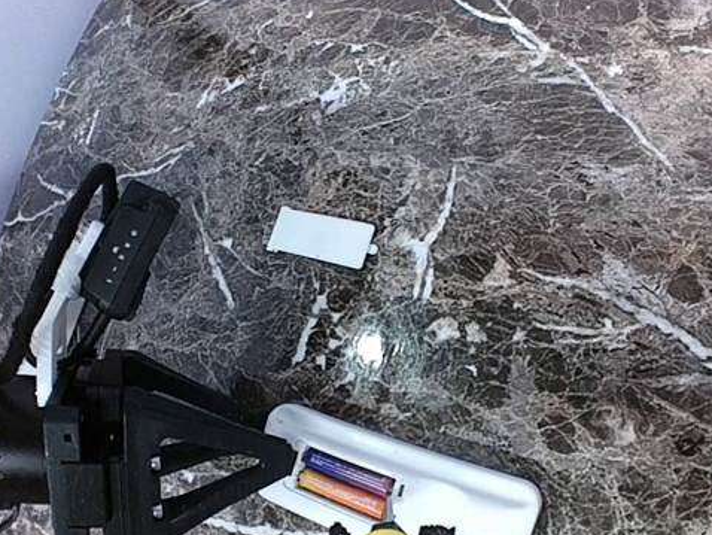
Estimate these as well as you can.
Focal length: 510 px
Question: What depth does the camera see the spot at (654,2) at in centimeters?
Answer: roughly 22.7 centimetres

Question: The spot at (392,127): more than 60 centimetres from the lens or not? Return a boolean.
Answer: false

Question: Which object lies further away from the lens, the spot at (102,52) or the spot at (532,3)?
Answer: the spot at (102,52)

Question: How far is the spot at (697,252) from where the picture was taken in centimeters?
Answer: roughly 18.8 centimetres

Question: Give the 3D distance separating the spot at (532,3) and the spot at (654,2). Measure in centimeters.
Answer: roughly 7.2 centimetres

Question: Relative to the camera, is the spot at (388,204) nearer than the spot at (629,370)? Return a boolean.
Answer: false

